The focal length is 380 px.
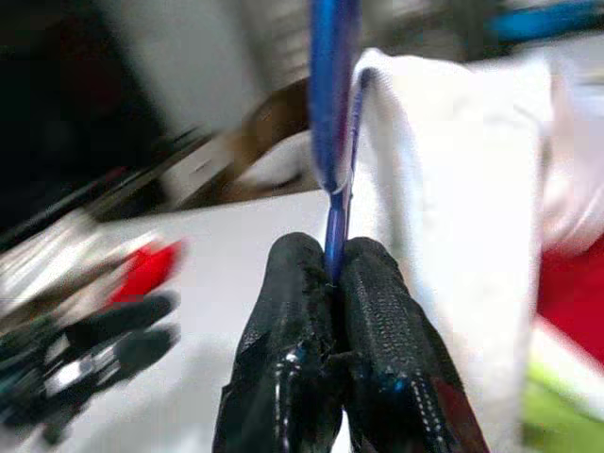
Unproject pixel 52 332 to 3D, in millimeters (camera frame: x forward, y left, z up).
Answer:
(269, 176, -76)

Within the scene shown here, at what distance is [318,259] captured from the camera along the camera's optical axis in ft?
0.27

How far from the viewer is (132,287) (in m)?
0.65

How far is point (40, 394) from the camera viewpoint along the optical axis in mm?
240

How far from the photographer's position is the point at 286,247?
8.2cm

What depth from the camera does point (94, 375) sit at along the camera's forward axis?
24.2 centimetres

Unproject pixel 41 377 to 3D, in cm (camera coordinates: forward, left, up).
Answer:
(24.5, 16.8, -9.8)

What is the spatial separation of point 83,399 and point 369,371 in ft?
0.84

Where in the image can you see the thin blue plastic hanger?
(332, 112)

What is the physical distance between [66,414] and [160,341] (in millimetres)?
70

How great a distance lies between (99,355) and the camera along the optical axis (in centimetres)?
24.8

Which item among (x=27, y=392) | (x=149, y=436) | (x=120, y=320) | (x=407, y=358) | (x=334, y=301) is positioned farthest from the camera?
(x=149, y=436)

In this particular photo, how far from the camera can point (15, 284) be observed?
65.7 cm

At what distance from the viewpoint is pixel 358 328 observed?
0.214 ft

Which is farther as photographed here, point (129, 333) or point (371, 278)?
point (129, 333)

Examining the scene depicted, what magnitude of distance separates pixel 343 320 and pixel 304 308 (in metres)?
0.01

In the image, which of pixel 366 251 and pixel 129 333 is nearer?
pixel 366 251
